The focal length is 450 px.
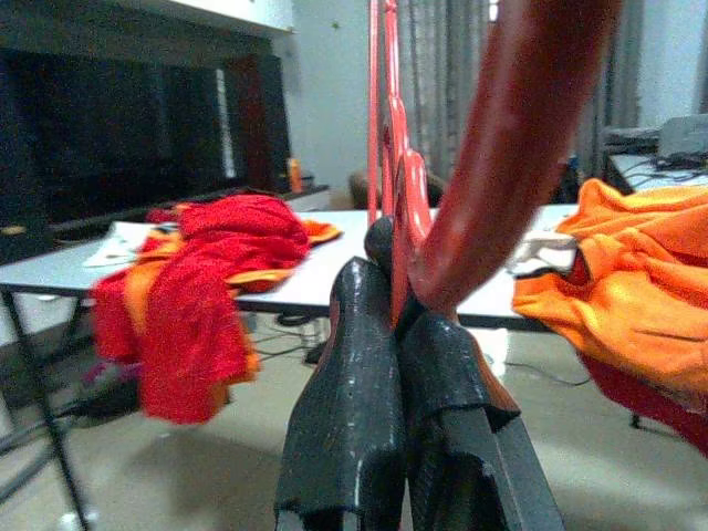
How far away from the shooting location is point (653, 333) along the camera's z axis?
37.7 centimetres

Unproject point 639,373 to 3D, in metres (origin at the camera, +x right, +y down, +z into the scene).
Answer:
(0.239, 0.091, 0.376)

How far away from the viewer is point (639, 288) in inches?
16.31

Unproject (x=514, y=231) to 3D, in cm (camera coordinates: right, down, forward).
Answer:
(2.2, -0.5, 6.1)

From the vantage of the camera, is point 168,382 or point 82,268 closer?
point 168,382

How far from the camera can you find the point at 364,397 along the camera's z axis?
62 mm

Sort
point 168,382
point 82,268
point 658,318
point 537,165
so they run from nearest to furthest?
point 537,165, point 658,318, point 168,382, point 82,268

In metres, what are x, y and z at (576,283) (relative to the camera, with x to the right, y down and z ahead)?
(0.229, 0.019, 0.464)

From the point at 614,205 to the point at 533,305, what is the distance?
0.864 feet

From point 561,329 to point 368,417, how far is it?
434 mm

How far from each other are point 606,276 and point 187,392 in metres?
0.525

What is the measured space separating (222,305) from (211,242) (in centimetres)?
13.9

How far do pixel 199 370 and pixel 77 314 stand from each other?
2.018ft

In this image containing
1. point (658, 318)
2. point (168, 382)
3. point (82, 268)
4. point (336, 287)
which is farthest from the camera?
point (82, 268)

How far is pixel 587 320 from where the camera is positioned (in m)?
0.414

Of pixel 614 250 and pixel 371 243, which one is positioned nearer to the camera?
pixel 371 243

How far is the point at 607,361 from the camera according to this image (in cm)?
40.4

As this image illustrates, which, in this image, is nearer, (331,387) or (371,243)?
(331,387)

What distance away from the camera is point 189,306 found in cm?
60.6

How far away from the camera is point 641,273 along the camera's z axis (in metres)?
0.430

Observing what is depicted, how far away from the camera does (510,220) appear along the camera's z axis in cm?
6.0

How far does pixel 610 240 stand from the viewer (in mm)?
464

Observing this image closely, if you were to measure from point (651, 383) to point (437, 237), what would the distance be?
416 millimetres
